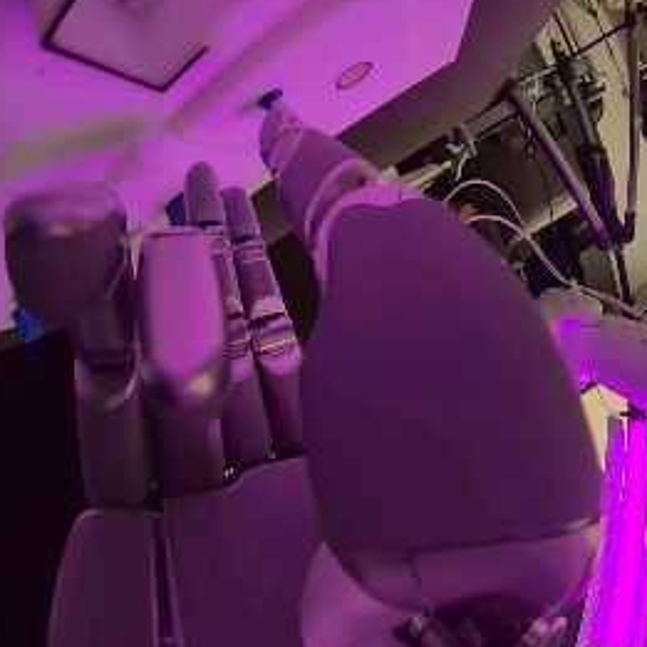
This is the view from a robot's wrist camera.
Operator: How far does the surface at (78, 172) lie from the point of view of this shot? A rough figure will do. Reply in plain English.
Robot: I'd say 113 millimetres.
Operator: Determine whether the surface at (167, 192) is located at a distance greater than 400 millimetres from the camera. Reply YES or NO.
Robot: NO
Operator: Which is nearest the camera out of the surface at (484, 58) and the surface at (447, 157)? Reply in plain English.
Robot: The surface at (484, 58) is nearer the lens.
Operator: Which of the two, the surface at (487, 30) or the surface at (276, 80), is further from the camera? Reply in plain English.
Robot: Farther: the surface at (487, 30)
